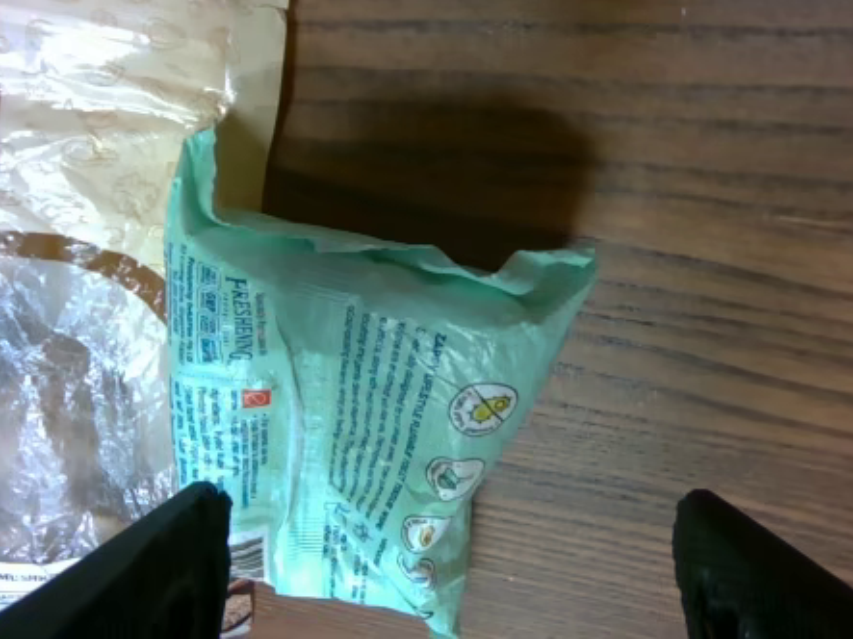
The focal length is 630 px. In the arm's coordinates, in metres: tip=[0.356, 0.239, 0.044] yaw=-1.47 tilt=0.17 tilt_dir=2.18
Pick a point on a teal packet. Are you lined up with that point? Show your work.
Teal packet: pixel (362, 353)
Where the gripper would land: (478, 450)
Gap right in the picture ≈ -0.019 m
Gap up in the picture ≈ 0.018 m
Picture right, in the arm's axes = (cos(yaw), sin(yaw)) = (cos(-1.47), sin(-1.47)) = (0.101, -0.995)
Picture up, in the arm's axes = (-sin(yaw), cos(yaw)) = (0.995, 0.101)
Move = gap right × picture right + gap up × picture up = -0.019 × (0.101, -0.995) + 0.018 × (0.995, 0.101) = (0.016, 0.021) m
New position = tip + move = (0.356, 0.239) + (0.016, 0.021) = (0.372, 0.260) m
Length of the move = √(0.016² + 0.021²) = 0.026 m
Lined up (within 0.02 m)? 0.026 ≥ 0.02, so no
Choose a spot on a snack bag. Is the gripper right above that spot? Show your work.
Snack bag: pixel (51, 54)
Where the gripper would land: (478, 450)
Gap right in the picture ≈ -0.074 m
Gap up in the picture ≈ 0.061 m
Picture right, in the arm's axes = (cos(yaw), sin(yaw)) = (cos(-1.47), sin(-1.47)) = (0.101, -0.995)
Picture up, in the arm's axes = (-sin(yaw), cos(yaw)) = (0.995, 0.101)
Move = gap right × picture right + gap up × picture up = -0.074 × (0.101, -0.995) + 0.061 × (0.995, 0.101) = (0.053, 0.080) m
New position = tip + move = (0.356, 0.239) + (0.053, 0.080) = (0.409, 0.319) m
Length of the move = √(0.053² + 0.080²) = 0.096 m
Lined up (within 0.02 m)? 0.096 ≥ 0.02, so no
